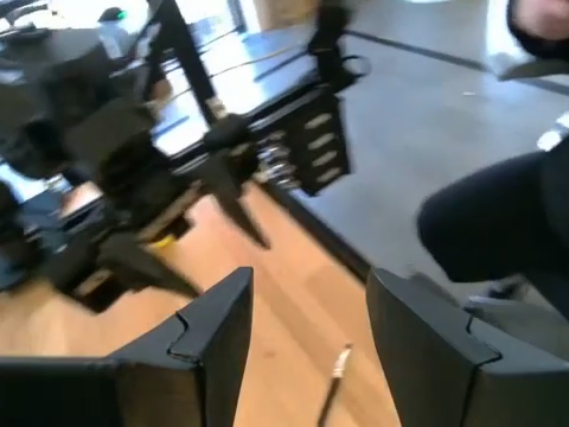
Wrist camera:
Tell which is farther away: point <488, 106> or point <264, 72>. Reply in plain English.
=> Looks like point <264, 72>.
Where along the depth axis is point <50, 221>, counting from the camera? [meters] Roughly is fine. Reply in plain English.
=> Estimated at 0.6 meters.
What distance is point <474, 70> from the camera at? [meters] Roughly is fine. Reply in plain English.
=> Point <474, 70> sits about 2.1 meters away.
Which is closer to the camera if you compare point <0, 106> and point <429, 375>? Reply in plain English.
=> Point <429, 375>, it seems.
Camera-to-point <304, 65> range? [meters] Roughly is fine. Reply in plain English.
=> I'd estimate 2.6 meters.
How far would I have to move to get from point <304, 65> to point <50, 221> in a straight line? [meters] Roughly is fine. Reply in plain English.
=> I'd say 2.2 meters.
